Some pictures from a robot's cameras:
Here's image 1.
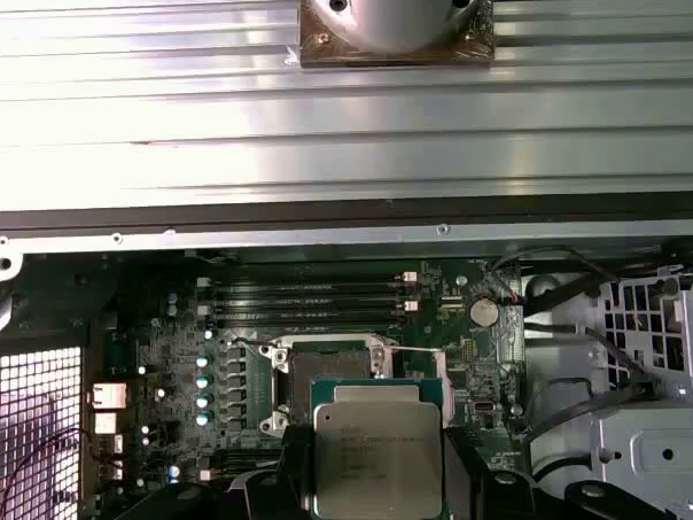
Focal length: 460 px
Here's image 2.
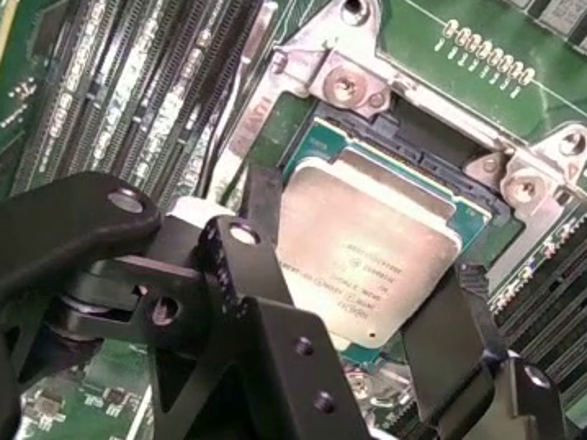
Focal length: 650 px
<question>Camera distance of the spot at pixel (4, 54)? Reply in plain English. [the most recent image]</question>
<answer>About 10.5 centimetres.</answer>
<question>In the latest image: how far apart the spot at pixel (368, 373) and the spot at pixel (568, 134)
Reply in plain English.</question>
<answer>7.9 centimetres</answer>
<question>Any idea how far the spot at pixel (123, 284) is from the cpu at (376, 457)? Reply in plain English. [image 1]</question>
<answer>26.4 centimetres</answer>
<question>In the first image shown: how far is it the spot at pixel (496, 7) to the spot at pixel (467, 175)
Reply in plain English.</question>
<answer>roughly 14.9 centimetres</answer>
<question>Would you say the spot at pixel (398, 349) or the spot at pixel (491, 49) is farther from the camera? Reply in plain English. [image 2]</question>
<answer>Farther: the spot at pixel (398, 349)</answer>
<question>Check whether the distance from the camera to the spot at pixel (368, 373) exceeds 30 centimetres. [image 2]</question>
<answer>no</answer>
